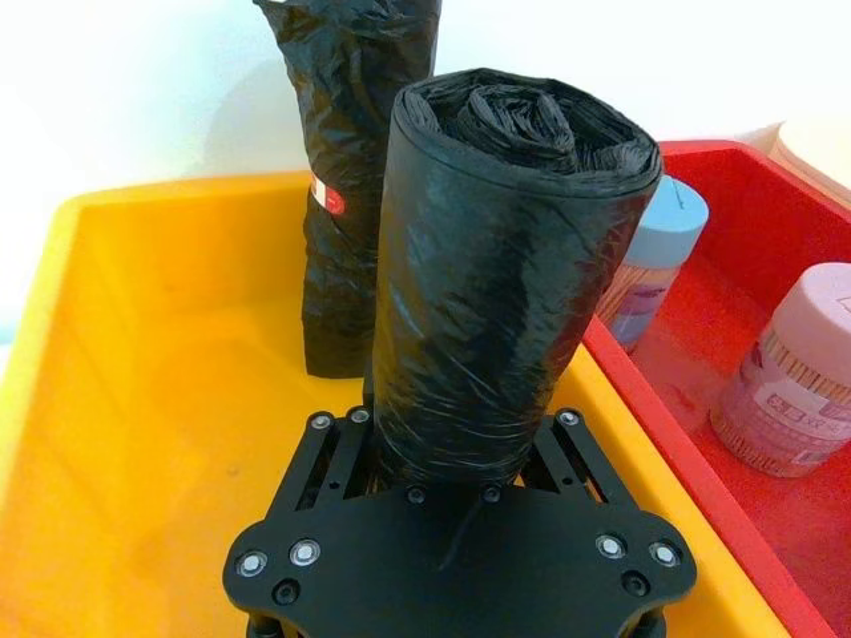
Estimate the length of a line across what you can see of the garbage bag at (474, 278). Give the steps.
True size ≈ 4.2 cm
Edge pixels: (378, 269), (602, 292)
Apparent size = √((602 − 378)² + (292 − 269)²) = 225 px
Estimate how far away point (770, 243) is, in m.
0.298
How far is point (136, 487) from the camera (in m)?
0.205
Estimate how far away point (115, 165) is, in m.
0.234
